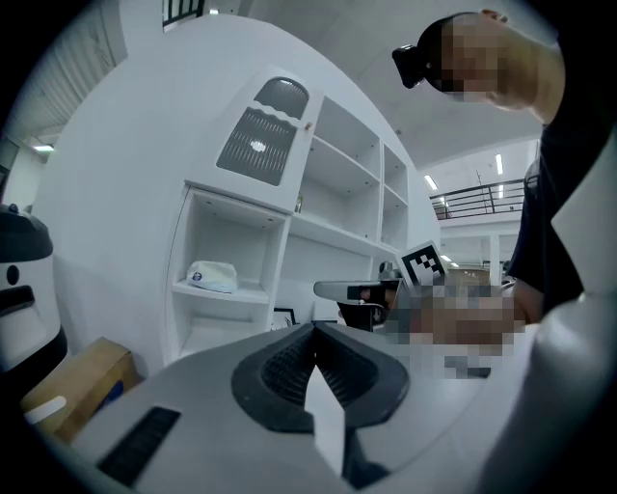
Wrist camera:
Which is closer: the point at 338,193, the point at 289,379?
A) the point at 338,193
B) the point at 289,379
=> B) the point at 289,379
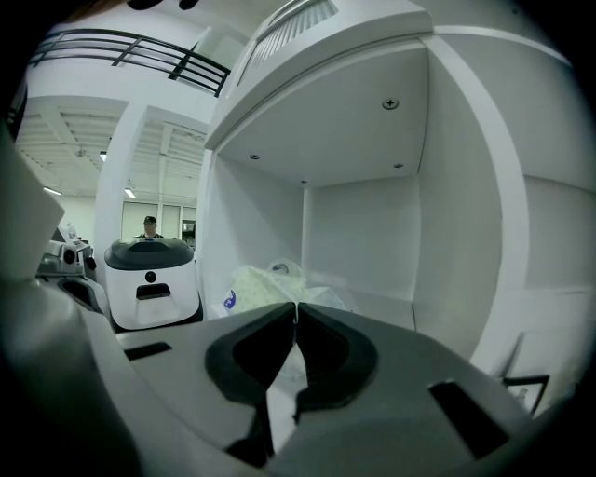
Which is closer: the point at 300,115, the point at 391,233?
A) the point at 300,115
B) the point at 391,233
=> A) the point at 300,115
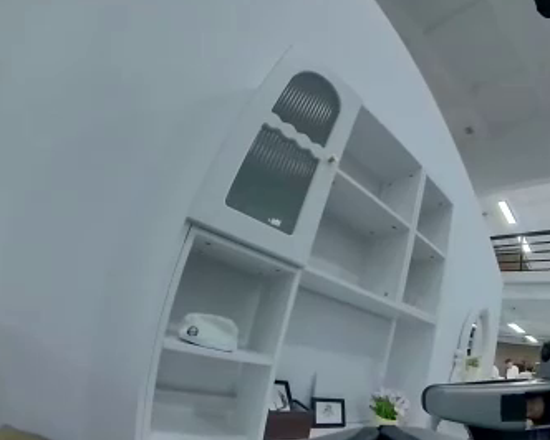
Which is closer: the point at 178,106, the point at 477,76?
A) the point at 477,76
B) the point at 178,106
=> B) the point at 178,106
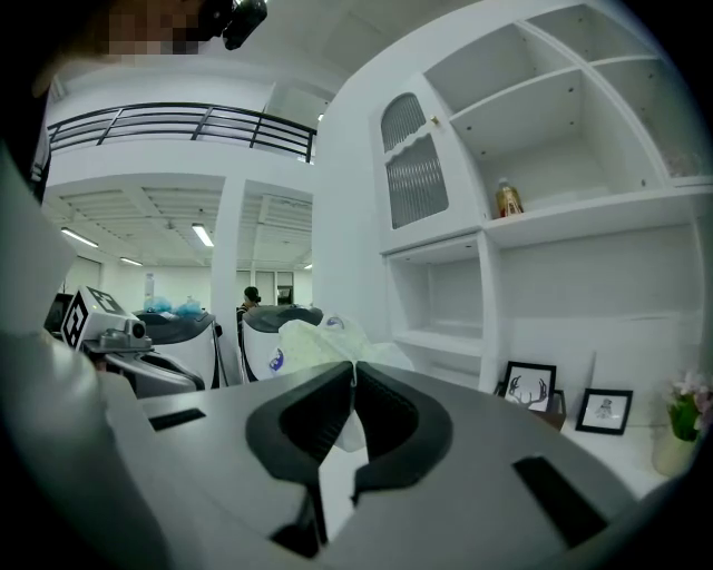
Which is closer: the point at 286,209, the point at 486,367?
A) the point at 486,367
B) the point at 286,209
=> A) the point at 486,367
